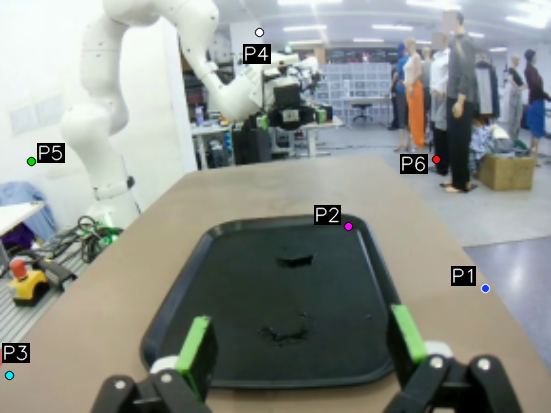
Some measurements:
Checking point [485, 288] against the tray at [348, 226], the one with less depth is point [485, 288].
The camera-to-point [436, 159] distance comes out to eleven feet.
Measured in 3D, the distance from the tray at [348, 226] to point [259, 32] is eighteen feet.
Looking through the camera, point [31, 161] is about six feet away.
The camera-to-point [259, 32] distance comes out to seventeen feet.
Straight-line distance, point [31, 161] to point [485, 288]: nine feet.
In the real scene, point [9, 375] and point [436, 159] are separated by twelve feet, point to point.
